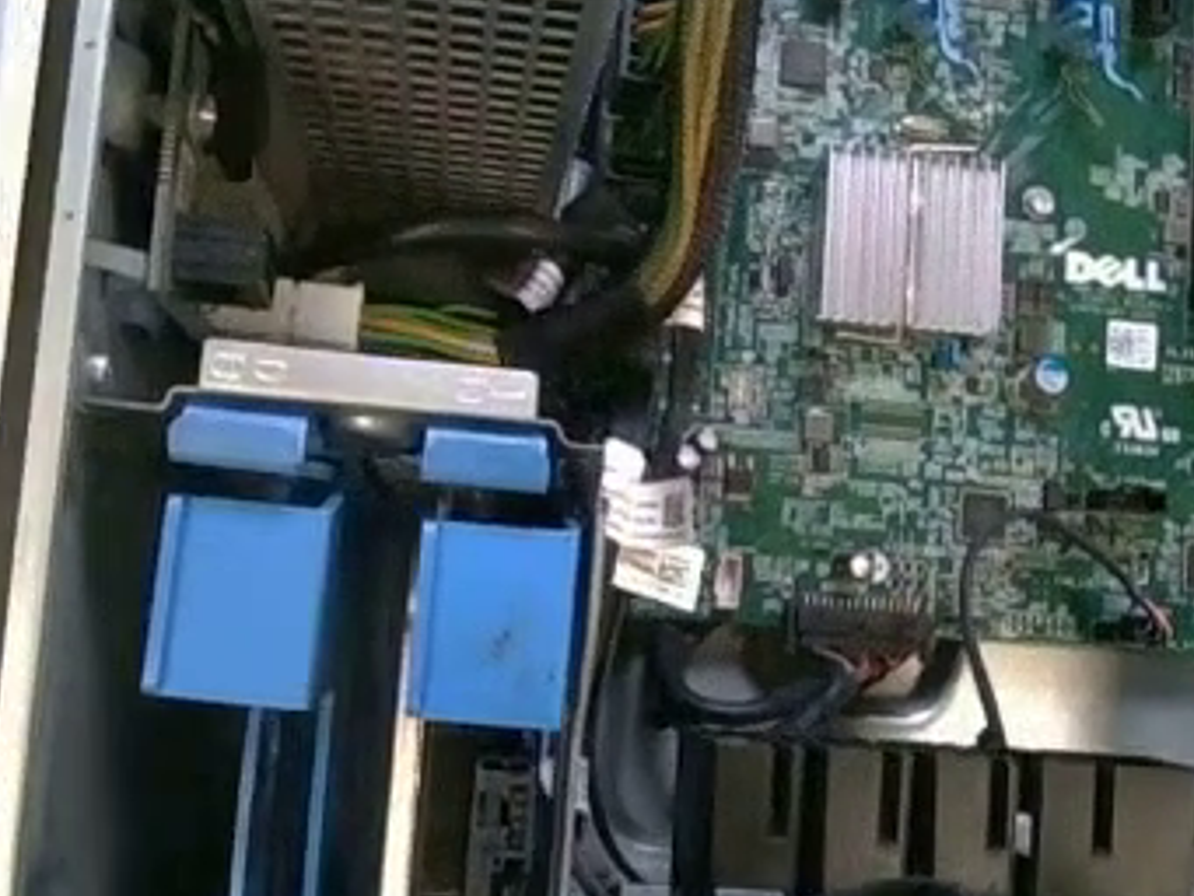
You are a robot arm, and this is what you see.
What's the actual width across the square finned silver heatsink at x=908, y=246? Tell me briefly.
44 mm or so.
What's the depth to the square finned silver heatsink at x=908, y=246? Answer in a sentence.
It's roughly 321 mm from the lens.
